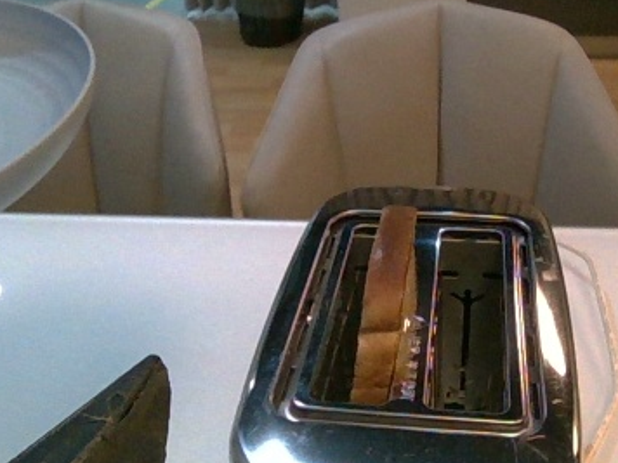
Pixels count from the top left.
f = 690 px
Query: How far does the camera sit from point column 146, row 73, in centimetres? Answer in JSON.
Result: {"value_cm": 96.1}
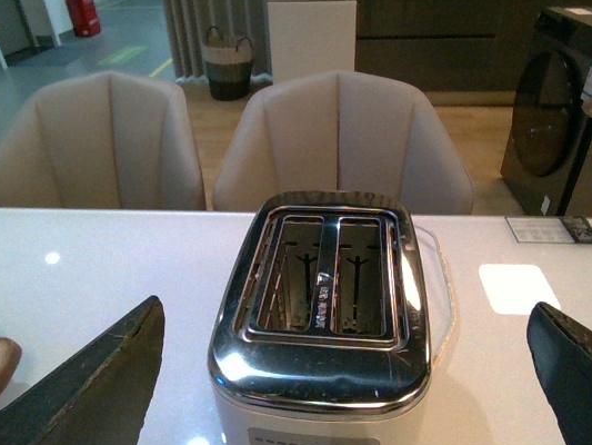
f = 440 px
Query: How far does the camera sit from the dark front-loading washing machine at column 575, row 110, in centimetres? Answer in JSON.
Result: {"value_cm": 165.1}
